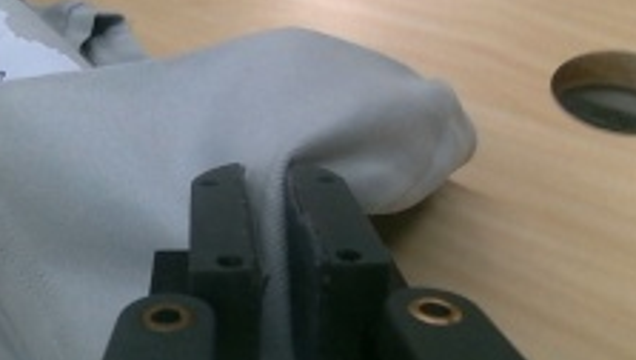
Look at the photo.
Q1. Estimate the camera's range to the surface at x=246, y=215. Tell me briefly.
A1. Estimated at 9.1 cm.

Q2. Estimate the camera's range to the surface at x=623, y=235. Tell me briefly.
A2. Estimated at 22.3 cm.

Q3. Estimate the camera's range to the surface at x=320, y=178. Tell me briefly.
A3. Estimated at 10.3 cm.

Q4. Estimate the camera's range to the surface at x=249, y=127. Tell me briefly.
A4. Estimated at 12.7 cm.

